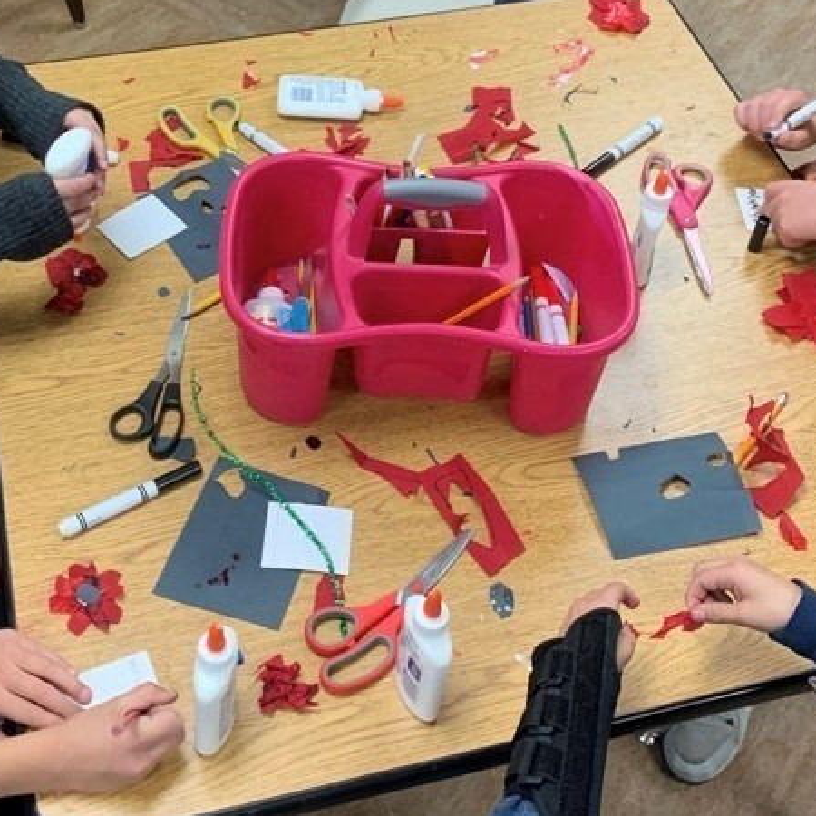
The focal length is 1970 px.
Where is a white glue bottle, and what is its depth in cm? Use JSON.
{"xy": [423, 653], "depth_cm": 157.1}
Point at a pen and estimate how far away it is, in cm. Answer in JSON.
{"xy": [127, 499], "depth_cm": 173.1}
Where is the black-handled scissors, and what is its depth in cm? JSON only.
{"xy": [158, 399], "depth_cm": 180.3}
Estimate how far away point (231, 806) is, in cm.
157.0
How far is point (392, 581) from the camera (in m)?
1.695
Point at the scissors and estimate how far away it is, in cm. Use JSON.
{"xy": [372, 626], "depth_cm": 166.3}
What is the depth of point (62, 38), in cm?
333.8
